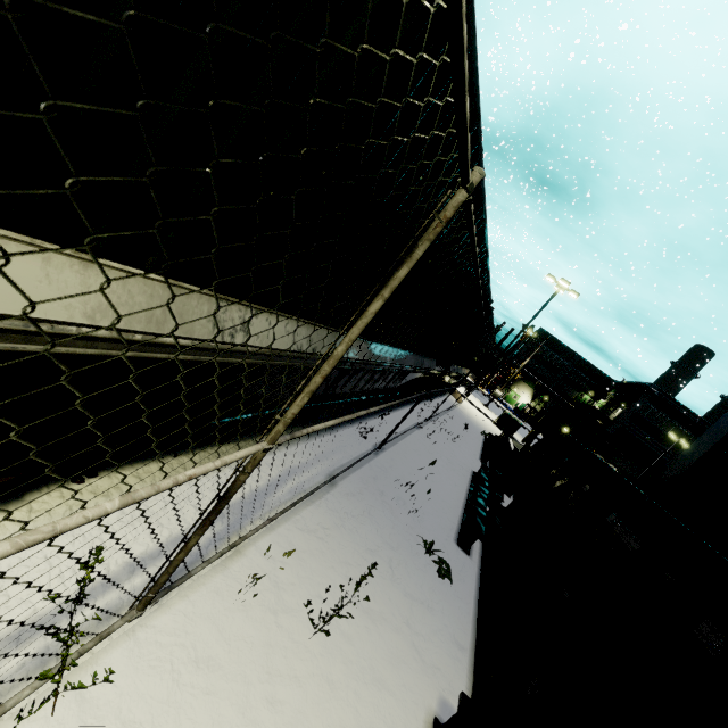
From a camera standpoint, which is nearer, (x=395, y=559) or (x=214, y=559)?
(x=214, y=559)

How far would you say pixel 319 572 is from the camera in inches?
140

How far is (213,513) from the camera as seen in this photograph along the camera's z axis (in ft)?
6.63

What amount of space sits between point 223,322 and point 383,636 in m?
3.22

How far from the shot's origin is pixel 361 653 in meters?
3.12

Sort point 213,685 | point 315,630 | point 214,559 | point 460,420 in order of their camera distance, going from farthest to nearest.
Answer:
point 460,420, point 315,630, point 214,559, point 213,685

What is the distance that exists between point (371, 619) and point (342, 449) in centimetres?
264

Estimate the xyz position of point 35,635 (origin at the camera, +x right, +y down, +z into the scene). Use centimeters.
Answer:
(-165, 136, 183)

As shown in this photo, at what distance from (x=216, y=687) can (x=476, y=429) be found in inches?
656

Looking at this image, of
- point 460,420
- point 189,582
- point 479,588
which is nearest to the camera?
point 189,582

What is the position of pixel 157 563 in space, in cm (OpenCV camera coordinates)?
(-142, 138, 251)

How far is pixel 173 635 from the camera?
231 cm

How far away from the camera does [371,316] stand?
5.76 feet

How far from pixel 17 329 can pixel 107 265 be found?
435 millimetres

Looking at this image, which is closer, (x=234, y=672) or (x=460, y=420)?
(x=234, y=672)

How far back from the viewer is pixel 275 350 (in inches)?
115

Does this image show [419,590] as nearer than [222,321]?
No

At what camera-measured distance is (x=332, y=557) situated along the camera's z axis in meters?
3.85

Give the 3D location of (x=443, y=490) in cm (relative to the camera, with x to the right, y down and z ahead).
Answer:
(167, 268, 770)

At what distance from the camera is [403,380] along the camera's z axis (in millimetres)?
8672

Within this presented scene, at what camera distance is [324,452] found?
17.6 ft

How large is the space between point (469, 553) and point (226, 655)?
182 inches

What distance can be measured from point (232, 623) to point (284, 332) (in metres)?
2.18
